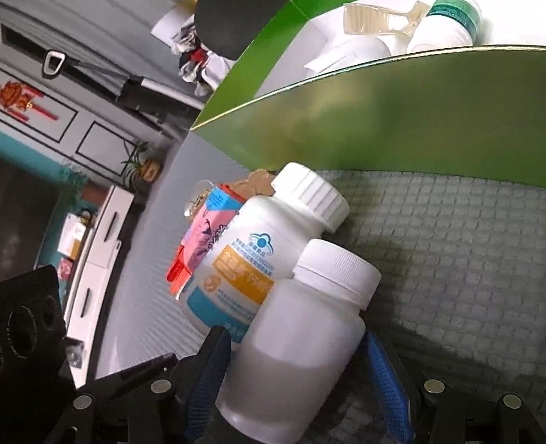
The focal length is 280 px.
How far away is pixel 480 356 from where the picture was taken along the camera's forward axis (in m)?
0.070

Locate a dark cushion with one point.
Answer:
[243, 3]

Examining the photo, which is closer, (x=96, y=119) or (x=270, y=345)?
(x=270, y=345)

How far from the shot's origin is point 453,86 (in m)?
0.071

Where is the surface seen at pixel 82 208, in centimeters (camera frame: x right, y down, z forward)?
(-143.0, -14.6, 178.2)

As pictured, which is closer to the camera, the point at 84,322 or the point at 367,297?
the point at 367,297

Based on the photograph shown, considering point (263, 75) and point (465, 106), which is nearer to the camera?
point (465, 106)

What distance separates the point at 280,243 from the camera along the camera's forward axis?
0.119 metres

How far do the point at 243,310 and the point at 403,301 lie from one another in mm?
68

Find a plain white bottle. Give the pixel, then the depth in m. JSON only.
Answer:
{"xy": [298, 348], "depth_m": 0.086}

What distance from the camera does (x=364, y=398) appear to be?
9.2cm

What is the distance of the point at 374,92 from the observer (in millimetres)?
95

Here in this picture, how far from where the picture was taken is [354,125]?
12.2cm

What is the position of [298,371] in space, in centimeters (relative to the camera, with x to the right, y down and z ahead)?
(0.8, 4.9, 8.4)

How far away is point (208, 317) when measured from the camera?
11.9cm

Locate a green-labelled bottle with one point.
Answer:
[450,22]

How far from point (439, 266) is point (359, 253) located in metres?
0.040

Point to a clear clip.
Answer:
(372, 19)

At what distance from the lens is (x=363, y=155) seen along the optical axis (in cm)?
14.1

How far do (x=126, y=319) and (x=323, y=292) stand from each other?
31.4 cm
